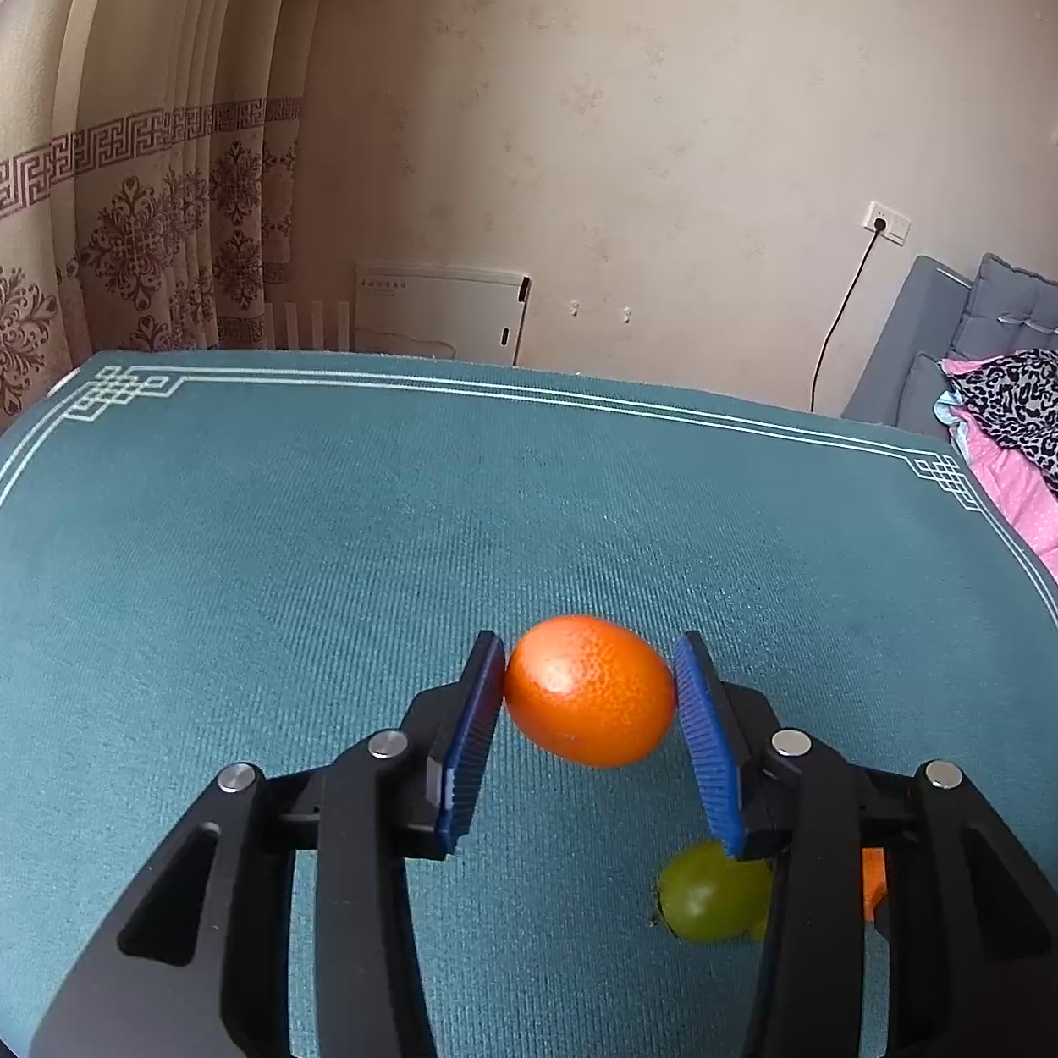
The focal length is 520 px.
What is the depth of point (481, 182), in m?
0.99
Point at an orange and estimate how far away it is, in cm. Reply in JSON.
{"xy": [588, 688], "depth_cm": 11.3}
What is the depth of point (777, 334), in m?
1.40
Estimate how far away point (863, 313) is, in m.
1.38
